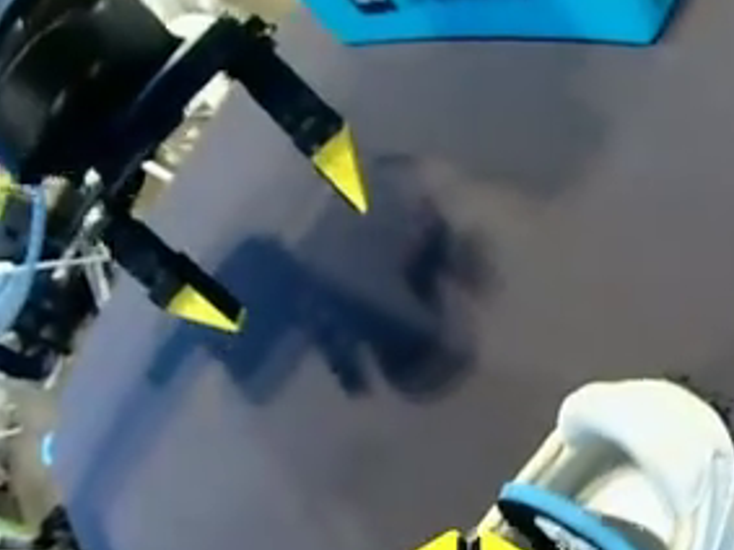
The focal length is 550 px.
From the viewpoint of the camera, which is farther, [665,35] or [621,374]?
[665,35]

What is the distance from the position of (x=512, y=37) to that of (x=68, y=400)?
0.719m

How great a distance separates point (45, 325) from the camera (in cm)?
299.6

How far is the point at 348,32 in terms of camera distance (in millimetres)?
550

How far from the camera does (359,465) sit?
324 millimetres

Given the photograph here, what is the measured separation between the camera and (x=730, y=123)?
0.263m

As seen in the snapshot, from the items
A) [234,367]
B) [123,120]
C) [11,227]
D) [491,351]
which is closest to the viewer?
[123,120]

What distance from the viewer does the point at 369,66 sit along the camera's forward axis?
529 mm

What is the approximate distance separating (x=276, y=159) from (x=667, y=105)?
38.3 cm

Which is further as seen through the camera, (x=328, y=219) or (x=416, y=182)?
(x=328, y=219)

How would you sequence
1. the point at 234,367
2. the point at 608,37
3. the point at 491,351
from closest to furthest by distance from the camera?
the point at 491,351 < the point at 608,37 < the point at 234,367

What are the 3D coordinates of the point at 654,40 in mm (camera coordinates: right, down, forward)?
(193, -173, 322)

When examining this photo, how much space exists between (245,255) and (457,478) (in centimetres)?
31.4

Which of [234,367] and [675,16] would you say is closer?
[675,16]

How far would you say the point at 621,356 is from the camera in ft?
0.821

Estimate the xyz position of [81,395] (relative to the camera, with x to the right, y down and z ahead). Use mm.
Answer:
(-396, 149, 661)

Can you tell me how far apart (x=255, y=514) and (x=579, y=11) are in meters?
0.429

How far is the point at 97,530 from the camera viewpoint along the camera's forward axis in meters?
0.508

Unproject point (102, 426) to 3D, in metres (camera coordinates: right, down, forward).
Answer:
(-0.322, 0.167, 0.580)

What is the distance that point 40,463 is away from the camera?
9.059 ft

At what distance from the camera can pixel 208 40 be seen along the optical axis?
0.681 feet

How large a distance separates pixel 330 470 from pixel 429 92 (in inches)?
12.26

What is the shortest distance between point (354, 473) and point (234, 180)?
386 mm
